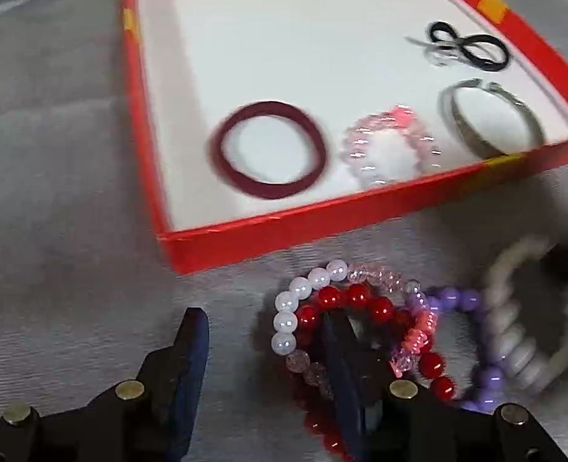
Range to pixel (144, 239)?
14.2 centimetres.
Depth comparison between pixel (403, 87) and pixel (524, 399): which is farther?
Pixel (403, 87).
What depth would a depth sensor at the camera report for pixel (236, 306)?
13.2 centimetres.
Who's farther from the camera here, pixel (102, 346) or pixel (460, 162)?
Pixel (460, 162).
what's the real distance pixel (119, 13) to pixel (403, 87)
20.8 centimetres.
